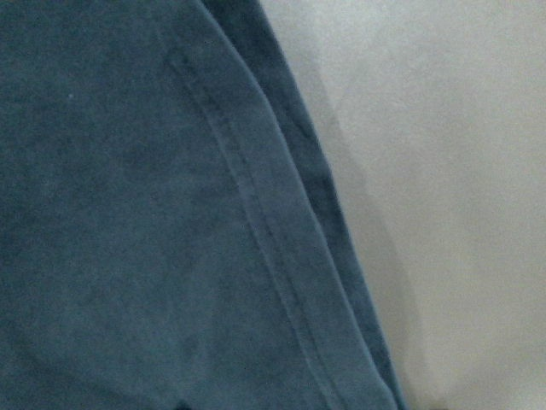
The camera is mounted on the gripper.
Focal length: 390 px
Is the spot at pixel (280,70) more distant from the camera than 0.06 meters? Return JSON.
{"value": true}
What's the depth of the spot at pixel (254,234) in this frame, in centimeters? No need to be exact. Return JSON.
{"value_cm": 13}
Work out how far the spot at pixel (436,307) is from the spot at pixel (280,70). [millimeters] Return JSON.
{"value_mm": 93}
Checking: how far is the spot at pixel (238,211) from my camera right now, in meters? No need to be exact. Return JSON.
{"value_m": 0.13}
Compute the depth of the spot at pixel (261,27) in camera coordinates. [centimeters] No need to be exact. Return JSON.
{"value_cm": 12}
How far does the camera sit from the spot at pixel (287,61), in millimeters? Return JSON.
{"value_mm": 132}
